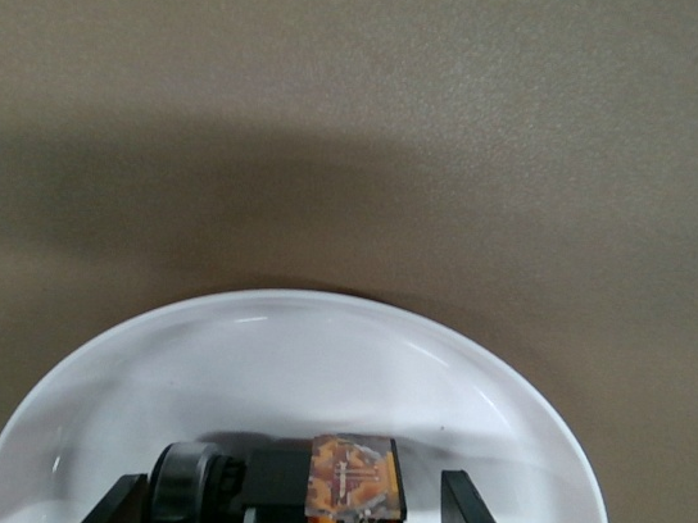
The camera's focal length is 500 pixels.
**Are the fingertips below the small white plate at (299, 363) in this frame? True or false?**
true

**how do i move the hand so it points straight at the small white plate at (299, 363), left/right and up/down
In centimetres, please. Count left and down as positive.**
-0.3, -4.4

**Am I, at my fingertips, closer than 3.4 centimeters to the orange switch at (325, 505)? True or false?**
false

